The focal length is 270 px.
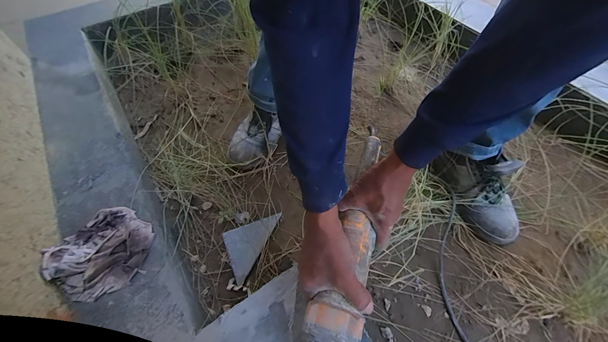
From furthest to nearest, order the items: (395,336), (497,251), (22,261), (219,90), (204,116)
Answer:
(219,90) → (204,116) → (497,251) → (395,336) → (22,261)

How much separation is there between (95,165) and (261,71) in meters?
0.41

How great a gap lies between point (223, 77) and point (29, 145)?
1.716 ft

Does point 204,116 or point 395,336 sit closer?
point 395,336

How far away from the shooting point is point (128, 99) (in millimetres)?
818

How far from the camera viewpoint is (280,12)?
0.23 metres

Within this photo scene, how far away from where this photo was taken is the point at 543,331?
488 mm

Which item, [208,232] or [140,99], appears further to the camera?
[140,99]

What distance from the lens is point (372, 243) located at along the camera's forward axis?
15.03 inches

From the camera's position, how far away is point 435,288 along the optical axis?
0.54 metres

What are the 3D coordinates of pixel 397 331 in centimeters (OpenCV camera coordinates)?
(17.0, 29.4, 49.3)

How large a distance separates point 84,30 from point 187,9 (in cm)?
31.9

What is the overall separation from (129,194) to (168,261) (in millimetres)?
168

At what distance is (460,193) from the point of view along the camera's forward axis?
607 mm

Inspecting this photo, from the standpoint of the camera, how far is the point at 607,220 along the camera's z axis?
1.887 ft

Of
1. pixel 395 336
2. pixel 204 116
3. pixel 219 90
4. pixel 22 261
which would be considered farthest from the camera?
pixel 219 90

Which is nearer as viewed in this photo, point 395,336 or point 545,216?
point 395,336

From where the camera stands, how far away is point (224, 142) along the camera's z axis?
0.74 metres

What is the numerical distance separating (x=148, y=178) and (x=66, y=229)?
0.20 metres

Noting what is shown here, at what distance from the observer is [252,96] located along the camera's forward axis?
64.6 cm

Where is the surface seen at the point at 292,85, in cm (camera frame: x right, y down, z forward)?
(-1.1, -8.3, 26.0)

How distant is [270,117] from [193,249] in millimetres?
353

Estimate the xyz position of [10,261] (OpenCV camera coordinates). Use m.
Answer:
(-0.396, 0.122, 0.365)
